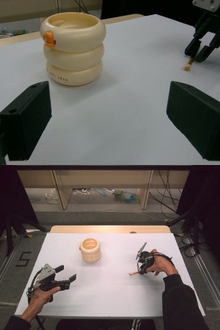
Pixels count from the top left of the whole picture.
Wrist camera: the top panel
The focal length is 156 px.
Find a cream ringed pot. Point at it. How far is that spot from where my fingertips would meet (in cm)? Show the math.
Where the fingertips would meet: pixel (109, 89), depth ≈ 11.4 cm
Cream ringed pot: pixel (74, 50), depth ≈ 22.1 cm
Ahead = object depth - fingertip depth = 22.1 - 11.4 = 10.7 cm
Right of the fingertips ≈ -4.2 cm
Down from the fingertips ≈ -4.9 cm
Total distance = √(ahead² + right² + down²) = √(10.7² + (-4.2)² + (-4.9)²) = 12.5 cm
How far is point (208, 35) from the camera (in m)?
0.496
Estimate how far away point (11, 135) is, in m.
0.066
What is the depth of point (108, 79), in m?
0.293
